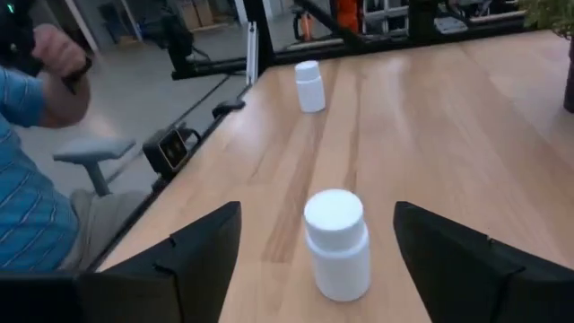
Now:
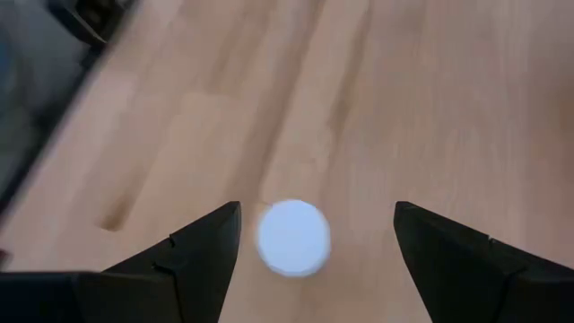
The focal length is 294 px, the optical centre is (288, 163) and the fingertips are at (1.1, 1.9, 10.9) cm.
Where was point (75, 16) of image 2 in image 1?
[162, 152]
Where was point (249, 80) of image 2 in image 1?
[279, 173]
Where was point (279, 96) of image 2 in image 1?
[303, 177]
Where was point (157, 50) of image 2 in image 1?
[210, 170]
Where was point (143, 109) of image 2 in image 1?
[200, 203]
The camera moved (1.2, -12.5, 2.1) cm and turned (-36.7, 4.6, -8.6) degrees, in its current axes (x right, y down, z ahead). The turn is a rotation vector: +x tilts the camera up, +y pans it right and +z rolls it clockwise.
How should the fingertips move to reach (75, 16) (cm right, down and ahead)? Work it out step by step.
Match in image 1: (162, 152)
Lens distortion: small
With the camera's turn undone = (162, 152) rotated by (36.7, -4.6, 8.6) degrees = (108, -112)
Disparity in y = -112 − 16 = -128 px
Pixels from centre = -112 − 163 = -275 px
Depth = (focal length × move down − pixels from centre × move ahead) ÷ disparity = (294 × (-12.5) − (-275) × 2.1) ÷ (-128) = (-3675 − (-577.5)) ÷ (-128) = -3097.5 ÷ (-128) = 24.2 cm
Right of the camera ≈ -17.8 cm
Down from the camera ≈ -12.3 cm
Offset = (right, down, depth) − fingertips = (-17.8, -12.3, 24.2) − (1.1, 1.9, 10.9) = (-18.9, -14.2, 13.3) cm
Between the fingers? no
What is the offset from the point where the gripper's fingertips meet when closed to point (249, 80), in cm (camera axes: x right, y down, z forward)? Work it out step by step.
Match in image 1: (279, 173)
Lens distortion: small
With the camera's turn undone = (279, 173) rotated by (36.7, -4.6, 8.6) degrees = (265, -45)
Disparity in y = -45 − 80 = -125 px
Pixels from centre = -45 − 163 = -208 px
Depth = (focal length × move down − pixels from centre × move ahead) ÷ disparity = (294 × (-12.5) − (-208) × 2.1) ÷ (-125) = (-3675 − (-436.8)) ÷ (-125) = -3238.2 ÷ (-125) = 25.9 cm
Right of the camera = (x − centre x) × depth ÷ focal length = (249 − 288) × 25.9 ÷ 294 = -3.4 cm
Down from the camera = (y − centre y) × depth ÷ focal length = (80 − 163) × 25.9 ÷ 294 = -7.3 cm
Offset = (right, down, depth) − fingertips = (-3.4, -7.3, 25.9) − (1.1, 1.9, 10.9) = (-4.5, -9.2, 15.0) cm
Between the fingers? no
